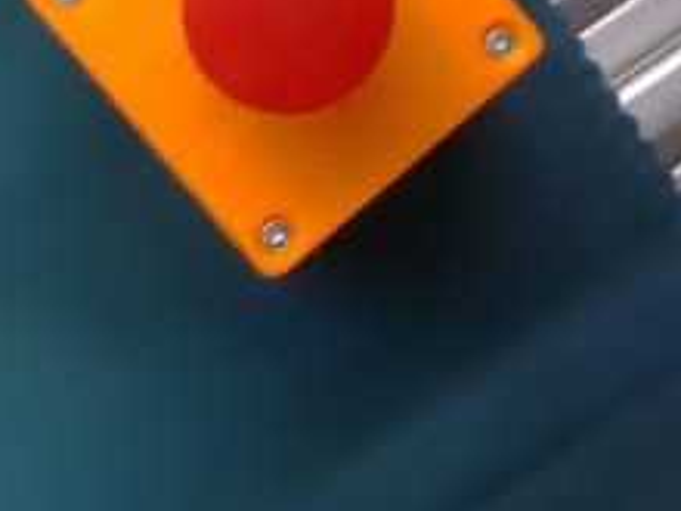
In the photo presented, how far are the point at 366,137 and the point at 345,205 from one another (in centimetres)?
1.4

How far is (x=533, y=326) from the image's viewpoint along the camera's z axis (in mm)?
346

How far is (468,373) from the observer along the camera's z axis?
34.6 centimetres

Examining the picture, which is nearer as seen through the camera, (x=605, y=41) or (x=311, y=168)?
(x=311, y=168)

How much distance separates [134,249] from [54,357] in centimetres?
3.3

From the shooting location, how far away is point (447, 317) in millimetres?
345

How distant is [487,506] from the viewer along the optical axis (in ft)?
1.14

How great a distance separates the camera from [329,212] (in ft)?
0.91

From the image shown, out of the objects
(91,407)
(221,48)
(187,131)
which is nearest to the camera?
(221,48)

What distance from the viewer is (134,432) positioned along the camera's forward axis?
13.41 inches

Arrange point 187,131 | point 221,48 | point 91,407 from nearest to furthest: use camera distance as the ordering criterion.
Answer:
point 221,48
point 187,131
point 91,407

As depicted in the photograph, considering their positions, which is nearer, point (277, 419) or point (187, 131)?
point (187, 131)

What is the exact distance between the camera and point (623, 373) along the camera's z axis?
349mm

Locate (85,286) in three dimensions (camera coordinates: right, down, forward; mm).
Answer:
(-62, 8, 337)

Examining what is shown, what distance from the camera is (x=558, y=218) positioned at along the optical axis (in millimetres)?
345

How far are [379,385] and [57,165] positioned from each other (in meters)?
0.10

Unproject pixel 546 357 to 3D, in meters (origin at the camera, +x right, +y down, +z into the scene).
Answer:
(0.050, 0.025, 0.347)

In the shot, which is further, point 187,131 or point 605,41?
point 605,41

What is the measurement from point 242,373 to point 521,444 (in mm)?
70

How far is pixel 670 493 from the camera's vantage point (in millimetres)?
351

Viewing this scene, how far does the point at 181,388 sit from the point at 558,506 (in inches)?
3.79

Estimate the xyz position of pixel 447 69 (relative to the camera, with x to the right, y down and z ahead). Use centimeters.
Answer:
(2.1, -3.7, 27.8)

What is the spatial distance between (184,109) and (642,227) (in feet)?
0.42
